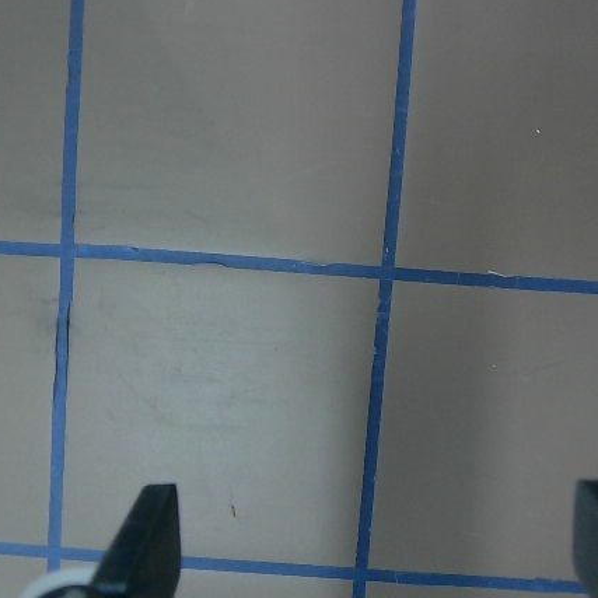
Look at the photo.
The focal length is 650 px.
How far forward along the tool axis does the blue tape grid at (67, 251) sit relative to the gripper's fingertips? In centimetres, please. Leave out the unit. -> 33.1
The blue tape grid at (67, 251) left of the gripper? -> Yep
